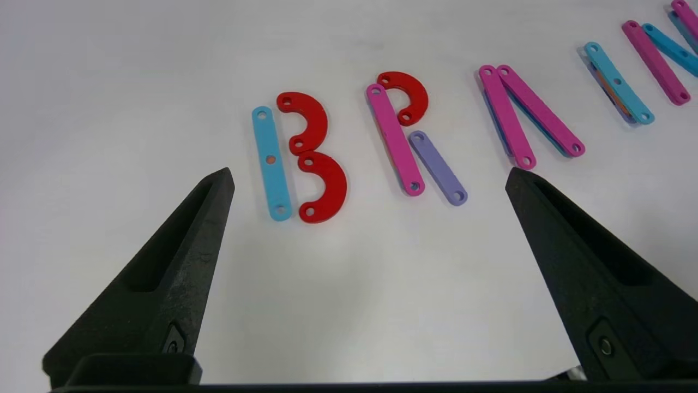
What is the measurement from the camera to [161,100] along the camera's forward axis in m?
0.360

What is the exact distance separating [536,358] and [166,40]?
19.10 inches

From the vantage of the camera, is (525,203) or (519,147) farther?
(519,147)

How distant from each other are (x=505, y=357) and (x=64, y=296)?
36.5 centimetres

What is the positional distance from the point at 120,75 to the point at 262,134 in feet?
0.570

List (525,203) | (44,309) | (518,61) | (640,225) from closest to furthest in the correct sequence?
(525,203) → (44,309) → (640,225) → (518,61)

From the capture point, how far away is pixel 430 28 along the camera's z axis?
426 mm

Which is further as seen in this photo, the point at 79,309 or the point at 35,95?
the point at 35,95

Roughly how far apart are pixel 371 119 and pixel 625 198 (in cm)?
27.3

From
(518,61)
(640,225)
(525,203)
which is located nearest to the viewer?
(525,203)

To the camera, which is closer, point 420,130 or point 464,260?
point 464,260

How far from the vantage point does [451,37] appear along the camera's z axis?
1.386 ft

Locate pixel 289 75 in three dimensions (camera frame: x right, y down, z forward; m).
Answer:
(-0.061, -0.129, 0.383)

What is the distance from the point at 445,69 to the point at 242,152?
0.808ft

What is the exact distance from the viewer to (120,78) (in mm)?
367

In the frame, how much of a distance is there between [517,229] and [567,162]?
103mm

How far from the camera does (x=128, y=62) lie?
0.376 meters

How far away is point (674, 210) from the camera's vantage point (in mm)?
355

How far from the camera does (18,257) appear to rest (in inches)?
11.53

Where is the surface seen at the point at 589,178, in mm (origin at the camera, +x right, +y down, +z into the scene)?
(254, -16, 364)

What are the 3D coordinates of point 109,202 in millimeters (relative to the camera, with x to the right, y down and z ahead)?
(-214, 8, 316)

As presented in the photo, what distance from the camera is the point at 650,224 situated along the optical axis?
347 millimetres

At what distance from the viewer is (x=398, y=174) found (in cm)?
33.9
